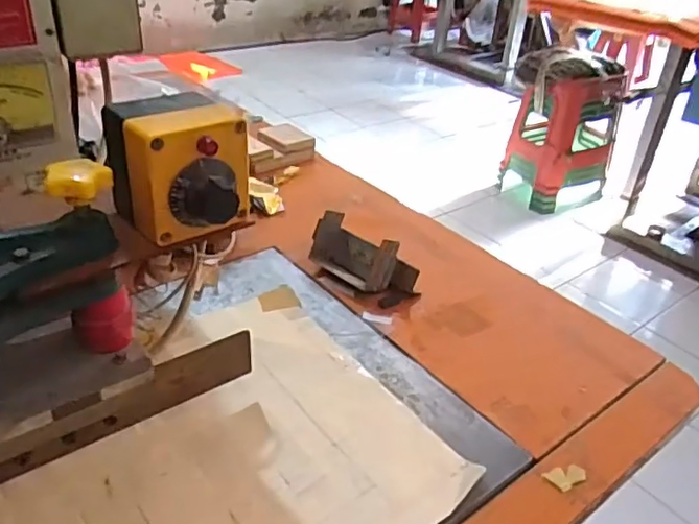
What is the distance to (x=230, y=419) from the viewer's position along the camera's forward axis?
0.532 m

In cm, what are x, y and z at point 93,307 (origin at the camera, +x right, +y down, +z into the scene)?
(-16.8, 3.0, 41.2)

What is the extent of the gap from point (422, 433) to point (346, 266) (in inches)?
9.94

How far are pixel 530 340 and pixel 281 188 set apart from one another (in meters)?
0.447

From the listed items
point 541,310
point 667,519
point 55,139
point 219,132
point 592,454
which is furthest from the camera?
point 667,519

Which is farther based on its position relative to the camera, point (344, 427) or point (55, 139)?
point (55, 139)

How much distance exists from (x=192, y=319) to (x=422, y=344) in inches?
9.13

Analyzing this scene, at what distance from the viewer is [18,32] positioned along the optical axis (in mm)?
544

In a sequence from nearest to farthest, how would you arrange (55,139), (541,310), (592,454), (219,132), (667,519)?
(219,132)
(592,454)
(55,139)
(541,310)
(667,519)

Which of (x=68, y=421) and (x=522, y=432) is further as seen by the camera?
(x=522, y=432)

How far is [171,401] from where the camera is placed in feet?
1.664

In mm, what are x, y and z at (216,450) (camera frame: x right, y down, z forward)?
(-107, 152, 505)

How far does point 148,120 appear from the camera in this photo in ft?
1.242

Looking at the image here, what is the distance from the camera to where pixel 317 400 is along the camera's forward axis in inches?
21.81

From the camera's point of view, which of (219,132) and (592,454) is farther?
(592,454)

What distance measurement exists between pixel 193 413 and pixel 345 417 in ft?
0.426

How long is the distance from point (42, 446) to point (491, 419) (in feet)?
1.161

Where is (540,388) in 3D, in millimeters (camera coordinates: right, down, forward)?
(179, 119, 579)

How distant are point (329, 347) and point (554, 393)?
21.7cm

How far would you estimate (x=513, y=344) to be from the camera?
62.3 centimetres

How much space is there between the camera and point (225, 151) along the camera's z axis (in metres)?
0.407

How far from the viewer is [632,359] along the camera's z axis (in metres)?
0.618

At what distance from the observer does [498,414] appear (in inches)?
21.69
